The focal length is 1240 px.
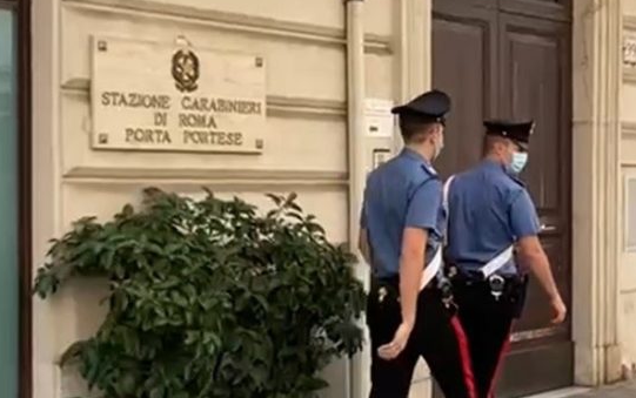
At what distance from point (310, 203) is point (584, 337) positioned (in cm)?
300

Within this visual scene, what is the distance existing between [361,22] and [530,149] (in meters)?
2.13

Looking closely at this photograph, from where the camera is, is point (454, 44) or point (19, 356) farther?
point (454, 44)

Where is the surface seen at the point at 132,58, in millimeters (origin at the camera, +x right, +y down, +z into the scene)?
(-882, -671, 5949)

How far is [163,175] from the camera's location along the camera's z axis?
6.14m

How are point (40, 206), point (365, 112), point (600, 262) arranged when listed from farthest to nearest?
point (600, 262) > point (365, 112) > point (40, 206)

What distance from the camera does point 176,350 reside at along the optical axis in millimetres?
5474

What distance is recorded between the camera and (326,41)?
698 cm

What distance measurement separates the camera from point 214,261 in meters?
5.64

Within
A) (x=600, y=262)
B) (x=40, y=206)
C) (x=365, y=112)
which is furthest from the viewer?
(x=600, y=262)

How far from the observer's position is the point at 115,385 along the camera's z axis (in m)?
5.46

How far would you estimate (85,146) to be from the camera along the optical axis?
581 centimetres

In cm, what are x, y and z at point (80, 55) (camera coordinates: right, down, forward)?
(-110, -66, 579)

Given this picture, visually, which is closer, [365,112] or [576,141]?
[365,112]

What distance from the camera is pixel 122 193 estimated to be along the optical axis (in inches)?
236

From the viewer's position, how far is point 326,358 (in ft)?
20.2

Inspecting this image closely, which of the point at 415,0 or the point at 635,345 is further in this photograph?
the point at 635,345

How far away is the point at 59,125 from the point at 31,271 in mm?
692

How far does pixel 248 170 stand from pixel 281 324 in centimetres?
103

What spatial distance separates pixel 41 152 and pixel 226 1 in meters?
1.32

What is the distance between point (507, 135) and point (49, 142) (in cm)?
219

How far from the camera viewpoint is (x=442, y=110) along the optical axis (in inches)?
210

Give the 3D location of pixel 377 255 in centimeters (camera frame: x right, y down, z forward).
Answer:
(26, 24, 534)
